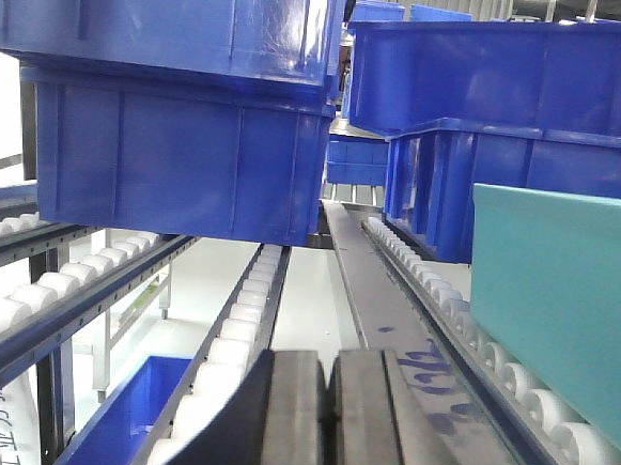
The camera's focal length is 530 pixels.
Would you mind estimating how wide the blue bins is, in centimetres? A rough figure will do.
17 cm
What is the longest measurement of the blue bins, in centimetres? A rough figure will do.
32 cm
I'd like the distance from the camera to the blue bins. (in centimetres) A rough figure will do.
61 cm
